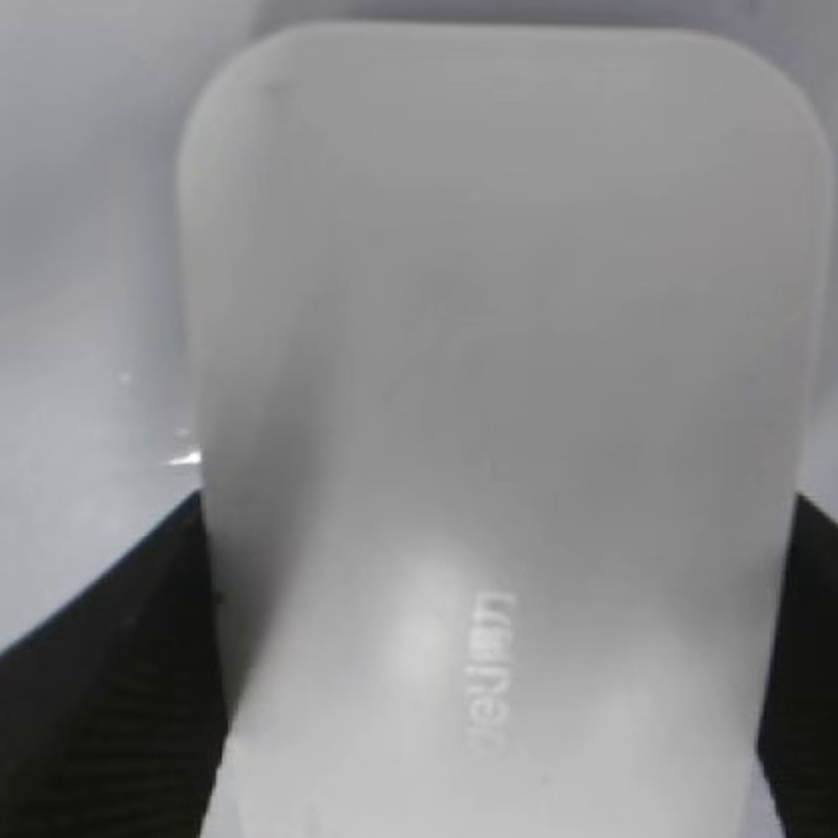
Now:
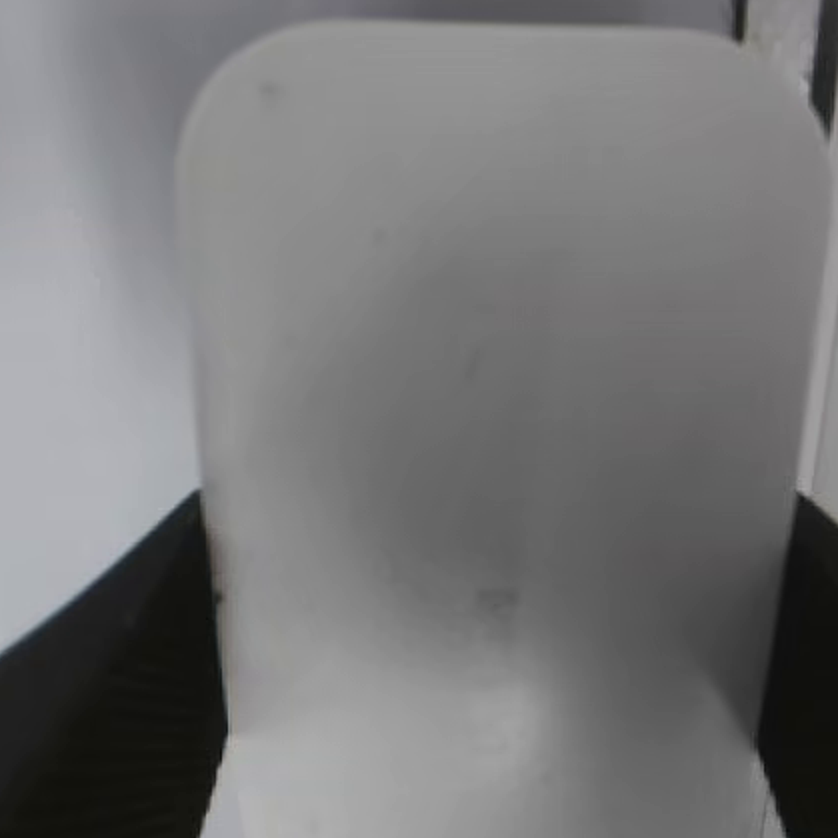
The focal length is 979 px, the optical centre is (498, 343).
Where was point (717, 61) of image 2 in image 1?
moved
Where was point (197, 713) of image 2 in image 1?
on the gripper
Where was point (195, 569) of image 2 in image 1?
on the gripper
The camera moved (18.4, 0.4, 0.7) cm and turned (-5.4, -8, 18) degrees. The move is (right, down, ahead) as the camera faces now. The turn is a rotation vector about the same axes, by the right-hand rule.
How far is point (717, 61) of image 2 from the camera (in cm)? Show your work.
Match in image 1: it moved, so can't triangulate
Depth by eye ≈ 8.9 cm
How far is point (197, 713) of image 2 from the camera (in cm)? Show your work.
Match in image 1: it moves with the camera, so can't triangulate
Depth by eye ≈ 9.8 cm
